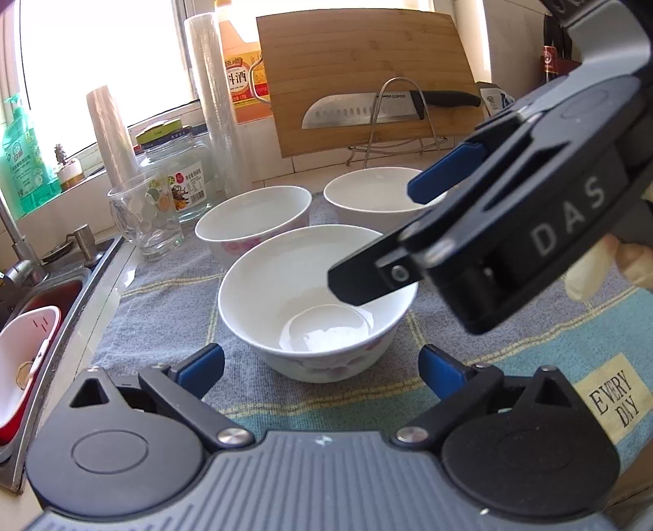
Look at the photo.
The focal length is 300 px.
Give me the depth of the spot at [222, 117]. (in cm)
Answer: Estimated at 39.1cm.
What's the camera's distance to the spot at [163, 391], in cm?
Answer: Looks like 7.8cm.
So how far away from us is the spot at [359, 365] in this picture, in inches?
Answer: It's roughly 6.0in from the lens.
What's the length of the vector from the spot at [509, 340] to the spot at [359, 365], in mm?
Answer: Around 112mm.
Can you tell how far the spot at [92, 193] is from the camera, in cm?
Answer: The camera is 44.9cm from the spot at [92, 193].
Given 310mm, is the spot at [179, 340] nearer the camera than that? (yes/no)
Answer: Yes
